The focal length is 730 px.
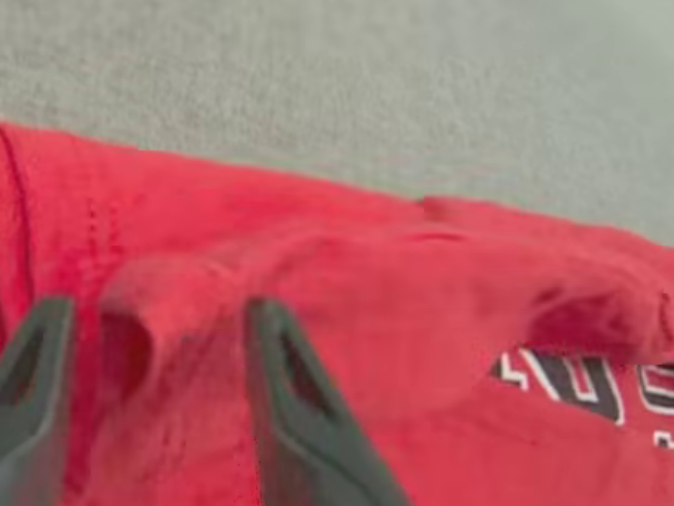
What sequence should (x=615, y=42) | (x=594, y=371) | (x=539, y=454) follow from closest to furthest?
(x=539, y=454) → (x=594, y=371) → (x=615, y=42)

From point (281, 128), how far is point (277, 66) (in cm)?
2.1

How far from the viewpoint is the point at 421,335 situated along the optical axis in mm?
176

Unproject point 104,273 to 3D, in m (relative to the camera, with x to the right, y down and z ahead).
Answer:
(-0.042, 0.003, 0.129)

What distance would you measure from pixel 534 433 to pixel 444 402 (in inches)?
1.89

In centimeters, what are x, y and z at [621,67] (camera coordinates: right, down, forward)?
(14.7, -9.9, 44.2)

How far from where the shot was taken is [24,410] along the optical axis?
77mm

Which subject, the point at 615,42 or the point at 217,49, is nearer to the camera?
the point at 217,49

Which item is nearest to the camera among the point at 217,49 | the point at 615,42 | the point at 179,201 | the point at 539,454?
the point at 179,201

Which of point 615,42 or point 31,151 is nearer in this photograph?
point 31,151

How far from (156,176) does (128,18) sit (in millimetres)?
51

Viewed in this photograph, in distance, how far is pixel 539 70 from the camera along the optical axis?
342 millimetres

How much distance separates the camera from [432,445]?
19.6cm

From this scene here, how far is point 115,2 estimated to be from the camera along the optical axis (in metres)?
0.170

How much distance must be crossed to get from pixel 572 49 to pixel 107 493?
1.108 ft

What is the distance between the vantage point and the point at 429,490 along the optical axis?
0.190 metres

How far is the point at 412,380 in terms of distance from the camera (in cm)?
17.9

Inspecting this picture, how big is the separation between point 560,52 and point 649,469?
0.199 metres

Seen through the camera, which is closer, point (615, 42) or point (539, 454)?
point (539, 454)

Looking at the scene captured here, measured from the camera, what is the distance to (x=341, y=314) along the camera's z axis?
0.516ft

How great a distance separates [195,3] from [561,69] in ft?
0.723

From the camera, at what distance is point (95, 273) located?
12.8 cm

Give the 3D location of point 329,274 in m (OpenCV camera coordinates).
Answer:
(-0.002, 0.004, 0.156)
